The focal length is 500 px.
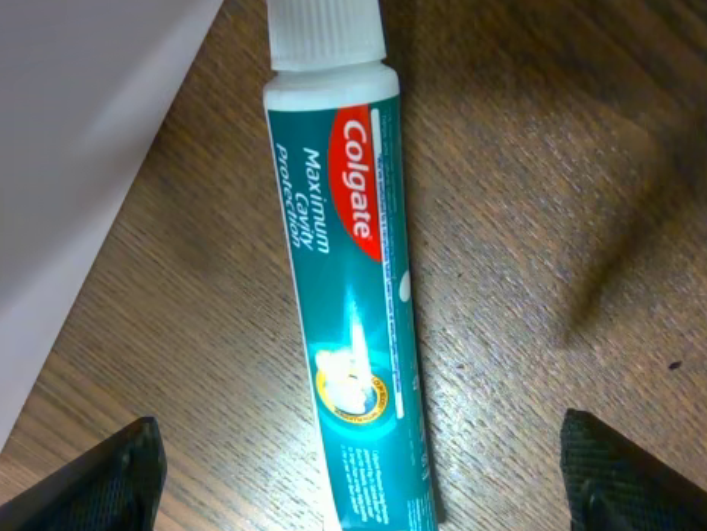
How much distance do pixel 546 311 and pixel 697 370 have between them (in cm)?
3.5

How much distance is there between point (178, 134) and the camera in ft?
0.334

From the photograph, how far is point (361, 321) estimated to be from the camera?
9.1cm

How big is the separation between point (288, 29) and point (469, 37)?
0.109 feet

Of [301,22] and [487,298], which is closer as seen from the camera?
[301,22]

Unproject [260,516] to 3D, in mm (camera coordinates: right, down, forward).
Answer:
(-28, 75, 146)

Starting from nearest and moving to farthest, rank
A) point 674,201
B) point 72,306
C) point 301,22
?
1. point 301,22
2. point 674,201
3. point 72,306

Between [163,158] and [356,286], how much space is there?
52mm

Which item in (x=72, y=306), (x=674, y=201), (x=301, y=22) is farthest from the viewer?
(x=72, y=306)

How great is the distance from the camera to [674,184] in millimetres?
92

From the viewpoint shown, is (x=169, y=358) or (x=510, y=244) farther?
(x=169, y=358)

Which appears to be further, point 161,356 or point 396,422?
point 161,356

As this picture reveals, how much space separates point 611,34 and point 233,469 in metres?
0.137

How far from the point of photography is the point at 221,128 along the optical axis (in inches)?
3.94

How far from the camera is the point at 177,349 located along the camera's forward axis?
0.411 feet

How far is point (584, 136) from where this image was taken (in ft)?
0.298

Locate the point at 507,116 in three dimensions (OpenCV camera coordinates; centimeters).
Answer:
(2.8, -2.8, 9.1)

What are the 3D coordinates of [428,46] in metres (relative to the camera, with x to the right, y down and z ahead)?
(0.013, -0.039, 0.088)

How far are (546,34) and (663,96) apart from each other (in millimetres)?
23

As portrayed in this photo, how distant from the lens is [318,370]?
0.327ft

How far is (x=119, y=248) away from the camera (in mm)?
115

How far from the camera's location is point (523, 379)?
0.114 m

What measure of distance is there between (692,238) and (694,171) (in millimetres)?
13
